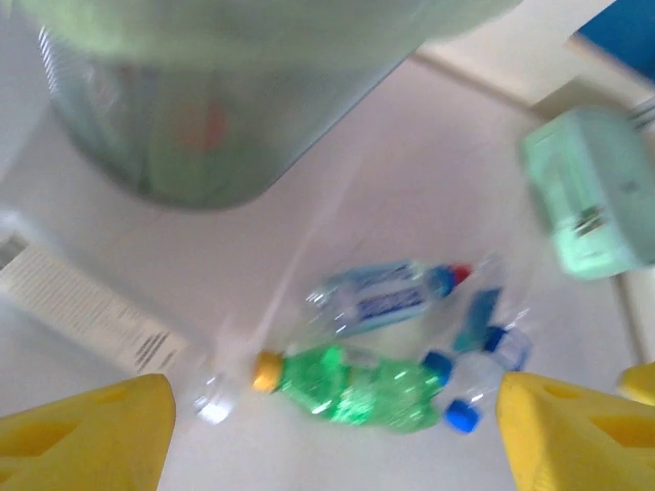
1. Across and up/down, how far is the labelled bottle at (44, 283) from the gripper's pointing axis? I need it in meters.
left: 0.171 / down: 0.051
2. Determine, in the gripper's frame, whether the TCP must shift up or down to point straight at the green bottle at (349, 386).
down
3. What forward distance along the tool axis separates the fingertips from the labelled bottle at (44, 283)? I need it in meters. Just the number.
0.133
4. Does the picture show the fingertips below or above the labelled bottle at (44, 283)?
below
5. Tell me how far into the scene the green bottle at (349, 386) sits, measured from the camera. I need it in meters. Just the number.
0.312
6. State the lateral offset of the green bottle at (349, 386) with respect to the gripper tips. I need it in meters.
right: 0.014
